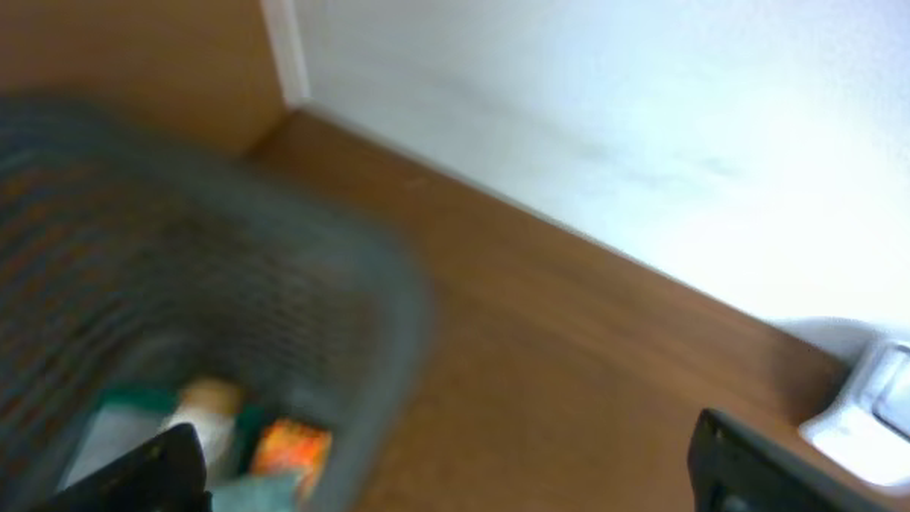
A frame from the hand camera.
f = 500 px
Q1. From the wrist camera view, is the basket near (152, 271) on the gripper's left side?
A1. yes

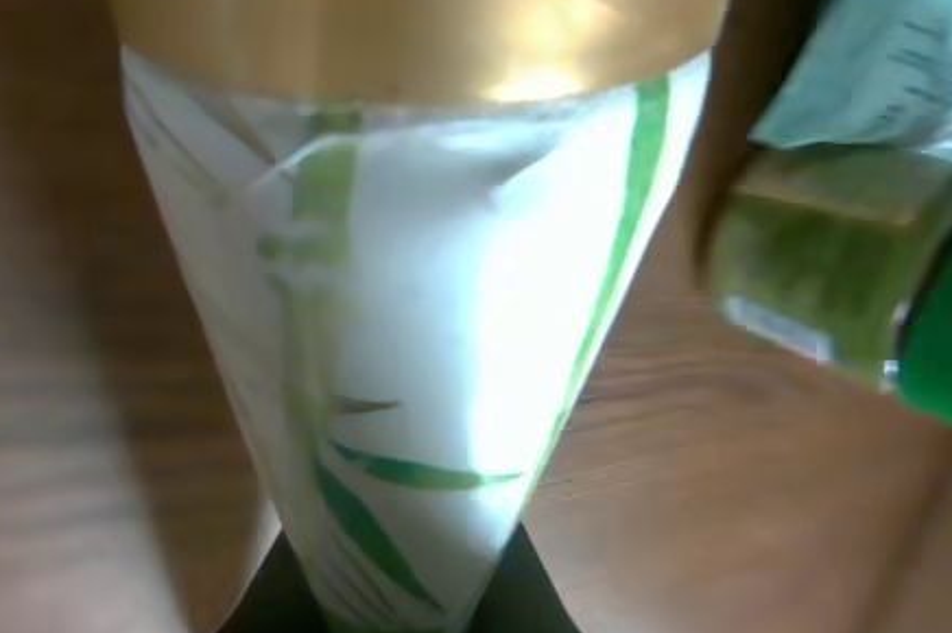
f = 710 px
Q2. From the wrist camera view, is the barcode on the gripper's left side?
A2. no

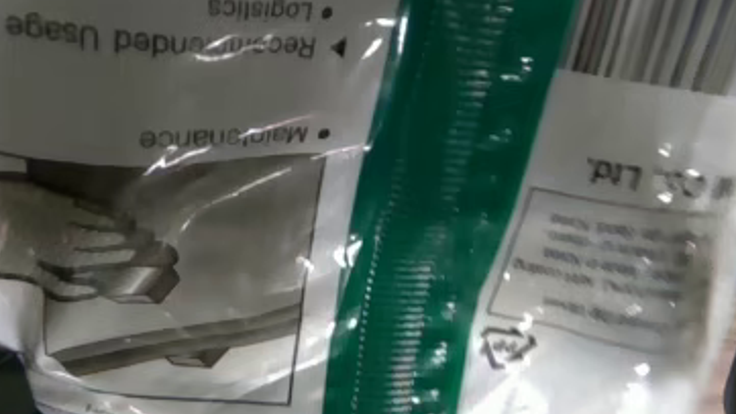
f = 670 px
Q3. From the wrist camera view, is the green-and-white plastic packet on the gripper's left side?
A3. yes

